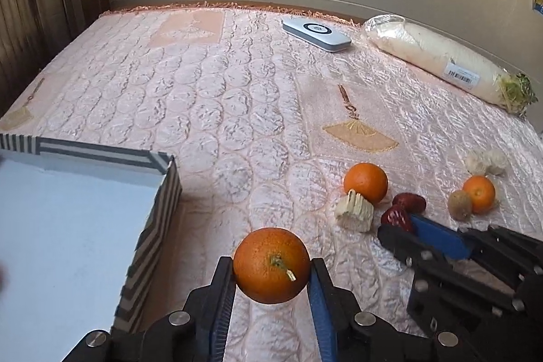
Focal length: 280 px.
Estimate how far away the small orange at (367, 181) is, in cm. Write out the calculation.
Real size ≈ 3.1 cm
Edge pixels: (346, 172), (387, 190)
Size in pixels = √((387 - 346)² + (190 - 172)²) = 45 px
Distance from the camera = focal length · real size / size in pixels = 280 · 3.1 / 45 = 19.3 cm
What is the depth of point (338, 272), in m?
0.171
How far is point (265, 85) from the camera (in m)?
0.275
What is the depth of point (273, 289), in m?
0.104
